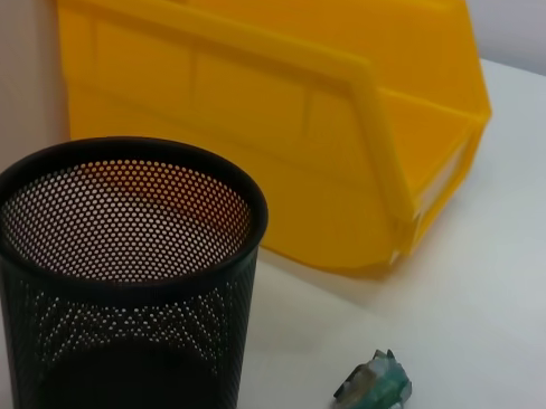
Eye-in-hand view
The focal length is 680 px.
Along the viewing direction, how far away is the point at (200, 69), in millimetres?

324 millimetres

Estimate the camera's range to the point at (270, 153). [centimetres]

32.8 centimetres

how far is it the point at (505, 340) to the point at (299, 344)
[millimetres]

100 millimetres

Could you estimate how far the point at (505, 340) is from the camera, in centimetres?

33.0 centimetres

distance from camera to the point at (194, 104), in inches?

13.3 inches

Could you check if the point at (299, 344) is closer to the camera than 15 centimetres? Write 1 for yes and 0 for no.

0

